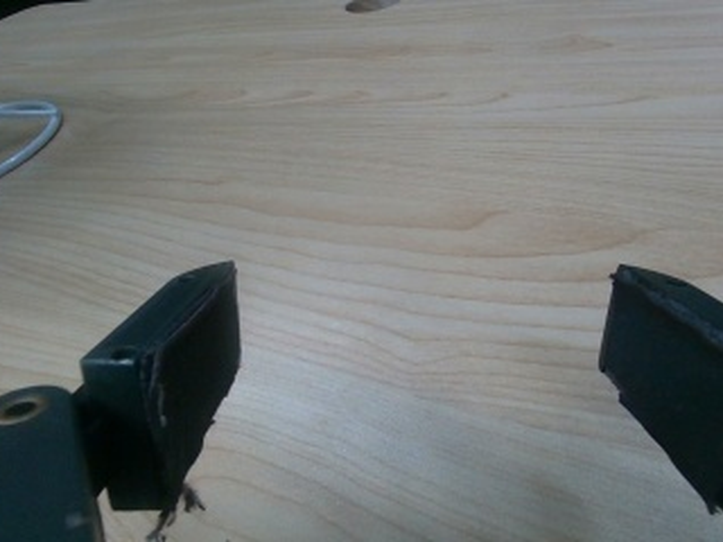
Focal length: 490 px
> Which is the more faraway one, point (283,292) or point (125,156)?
Point (125,156)
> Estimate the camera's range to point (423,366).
145 mm
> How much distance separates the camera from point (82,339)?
182 mm
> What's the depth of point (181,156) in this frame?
273 mm
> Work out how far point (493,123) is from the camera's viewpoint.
237 mm
